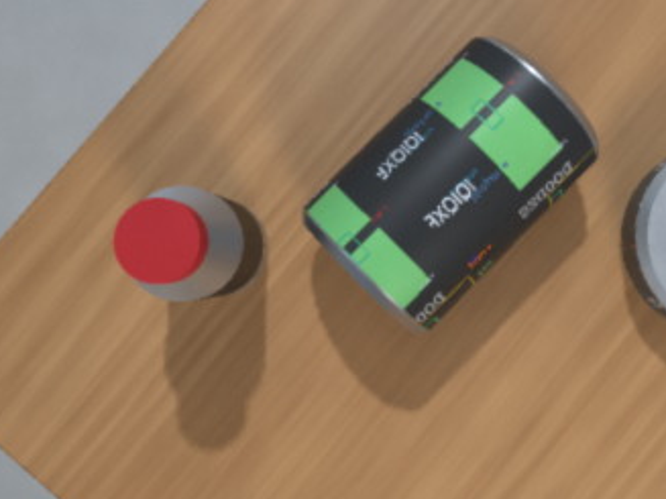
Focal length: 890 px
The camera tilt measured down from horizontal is 85°.
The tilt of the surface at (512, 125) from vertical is 86°.
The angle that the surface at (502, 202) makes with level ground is 34°.
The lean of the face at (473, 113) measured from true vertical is 71°.
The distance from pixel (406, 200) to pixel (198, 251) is 81 millimeters.
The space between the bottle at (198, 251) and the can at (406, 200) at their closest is 21 millimeters.
